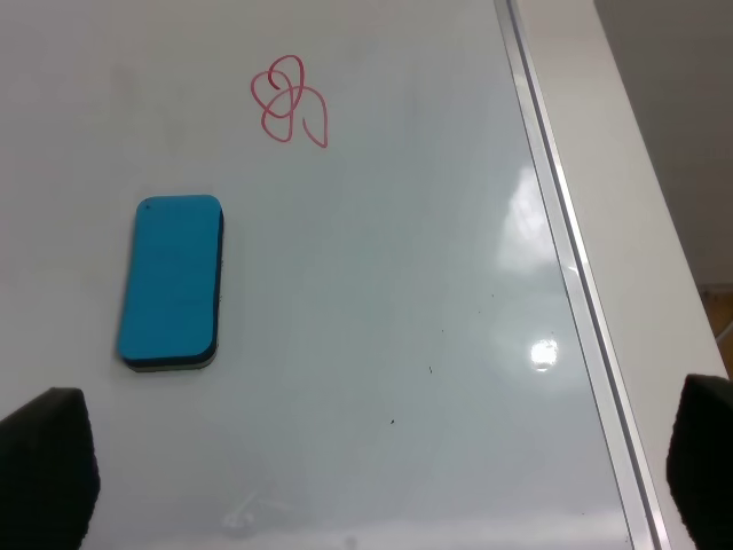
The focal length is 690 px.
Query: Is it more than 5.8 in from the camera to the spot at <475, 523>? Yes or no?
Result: yes
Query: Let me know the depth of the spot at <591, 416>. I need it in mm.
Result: 366 mm
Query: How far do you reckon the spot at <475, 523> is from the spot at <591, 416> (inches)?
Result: 3.4 in
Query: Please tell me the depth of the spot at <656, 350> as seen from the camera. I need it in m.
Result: 0.392 m
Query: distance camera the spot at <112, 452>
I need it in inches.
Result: 13.8 in
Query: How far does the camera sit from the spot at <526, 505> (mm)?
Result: 337 mm
